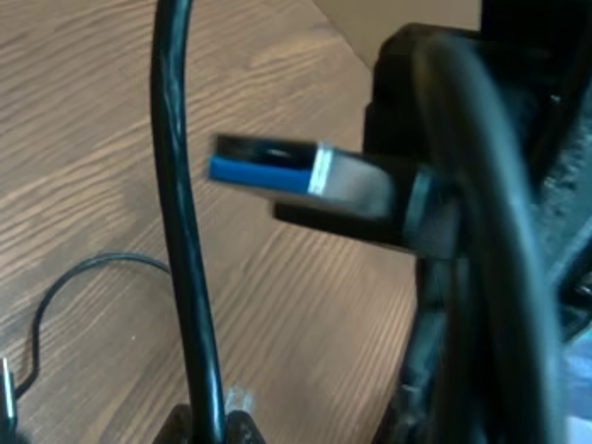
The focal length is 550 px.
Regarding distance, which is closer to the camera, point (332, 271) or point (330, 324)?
point (330, 324)

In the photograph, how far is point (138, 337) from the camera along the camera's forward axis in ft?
1.33

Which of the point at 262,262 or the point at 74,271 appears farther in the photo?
the point at 262,262

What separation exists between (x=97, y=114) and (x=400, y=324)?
0.39 meters

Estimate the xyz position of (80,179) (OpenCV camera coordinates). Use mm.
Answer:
(-176, -35, 433)

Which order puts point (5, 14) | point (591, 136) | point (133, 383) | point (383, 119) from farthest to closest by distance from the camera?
point (5, 14) → point (133, 383) → point (383, 119) → point (591, 136)

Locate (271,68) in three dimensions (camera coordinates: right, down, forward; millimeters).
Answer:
(-33, -191, 699)

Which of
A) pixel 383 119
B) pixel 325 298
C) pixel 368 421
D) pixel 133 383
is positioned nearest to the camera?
pixel 383 119

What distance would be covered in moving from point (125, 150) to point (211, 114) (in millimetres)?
129

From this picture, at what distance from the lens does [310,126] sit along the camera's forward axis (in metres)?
0.70

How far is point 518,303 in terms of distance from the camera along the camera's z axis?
0.07 metres

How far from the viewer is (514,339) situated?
70 millimetres

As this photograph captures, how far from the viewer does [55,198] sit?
409 millimetres

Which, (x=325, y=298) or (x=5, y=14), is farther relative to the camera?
(x=325, y=298)

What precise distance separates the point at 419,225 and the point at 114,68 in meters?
0.46

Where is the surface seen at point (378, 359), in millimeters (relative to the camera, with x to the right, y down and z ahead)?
(83, 142, 581)

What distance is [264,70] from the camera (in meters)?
0.69

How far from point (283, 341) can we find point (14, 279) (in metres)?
0.24

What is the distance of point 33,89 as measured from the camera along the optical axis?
1.449ft

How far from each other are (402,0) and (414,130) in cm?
72.4

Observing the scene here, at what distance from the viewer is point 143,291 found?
0.43m

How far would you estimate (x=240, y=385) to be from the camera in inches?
17.69
